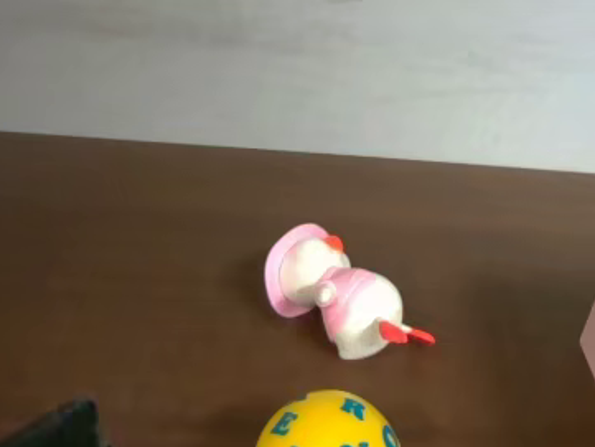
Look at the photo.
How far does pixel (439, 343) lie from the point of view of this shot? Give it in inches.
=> about 13.8 in
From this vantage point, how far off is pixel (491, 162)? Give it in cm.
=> about 60.1 cm
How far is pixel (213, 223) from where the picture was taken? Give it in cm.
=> about 48.6 cm
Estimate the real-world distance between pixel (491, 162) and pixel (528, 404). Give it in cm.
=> about 35.8 cm
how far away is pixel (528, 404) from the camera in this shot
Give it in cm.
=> about 30.5 cm
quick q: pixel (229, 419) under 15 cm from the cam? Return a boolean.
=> false
